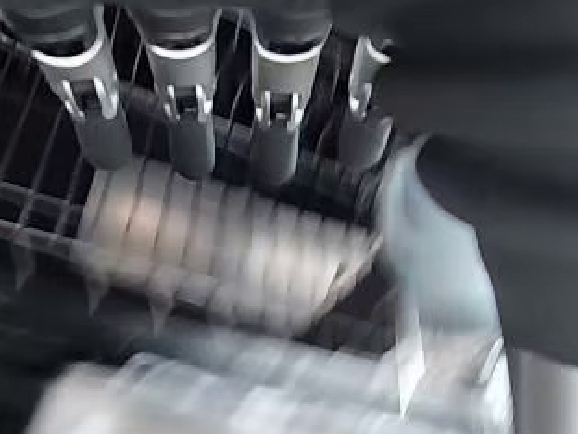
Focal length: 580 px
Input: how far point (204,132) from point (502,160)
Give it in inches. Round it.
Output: Roughly 5 inches in a straight line.
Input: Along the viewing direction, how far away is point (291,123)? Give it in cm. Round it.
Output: Looks like 18 centimetres.
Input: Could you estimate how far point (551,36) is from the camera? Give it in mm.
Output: I'd say 51 millimetres.
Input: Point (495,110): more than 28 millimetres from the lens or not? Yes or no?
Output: yes
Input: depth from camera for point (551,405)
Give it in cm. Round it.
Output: I'd estimate 7 centimetres.
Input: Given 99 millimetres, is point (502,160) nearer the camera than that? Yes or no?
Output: yes
